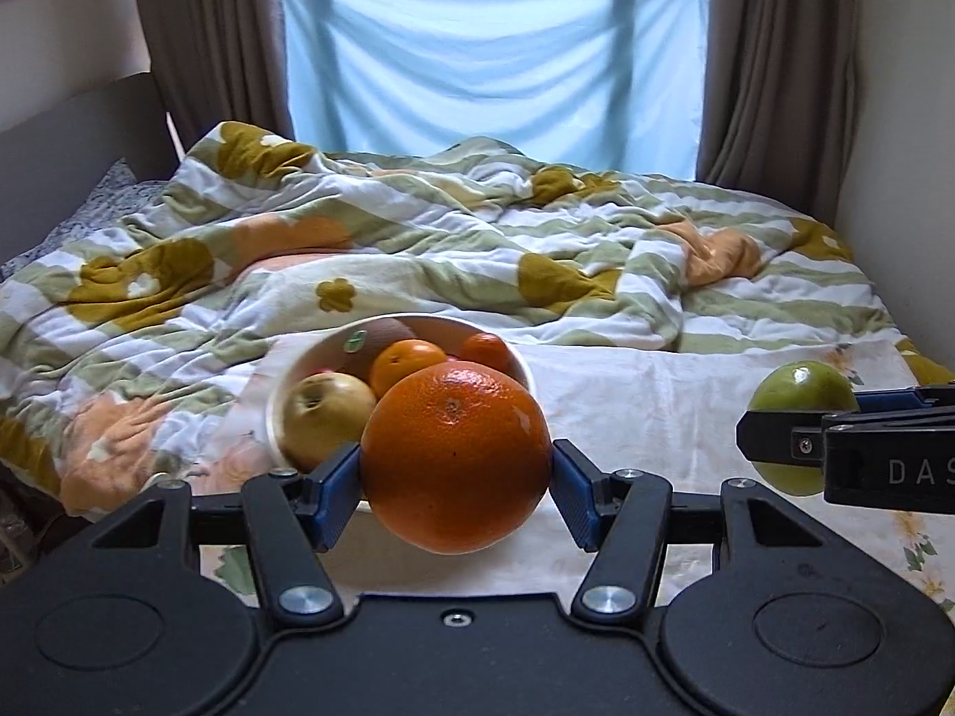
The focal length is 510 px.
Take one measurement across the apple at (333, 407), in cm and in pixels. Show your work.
Actual span ~ 6.7 cm
Opposite edges: (282, 440), (368, 386)
Span in the image = sqrt((368 - 282)**2 + (440 - 386)**2) = 102 px
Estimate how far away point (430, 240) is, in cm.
93.3
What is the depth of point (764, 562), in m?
0.063
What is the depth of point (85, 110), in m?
1.018
